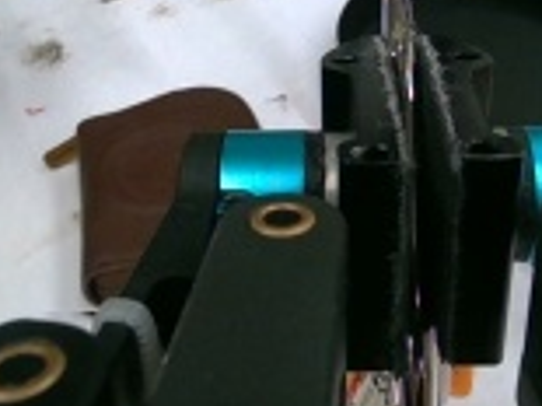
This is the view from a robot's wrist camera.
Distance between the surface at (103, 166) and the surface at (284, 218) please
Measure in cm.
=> 27.5 centimeters
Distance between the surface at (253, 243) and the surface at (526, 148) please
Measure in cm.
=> 3.9 centimeters
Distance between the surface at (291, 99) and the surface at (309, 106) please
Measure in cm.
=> 1.1 centimeters
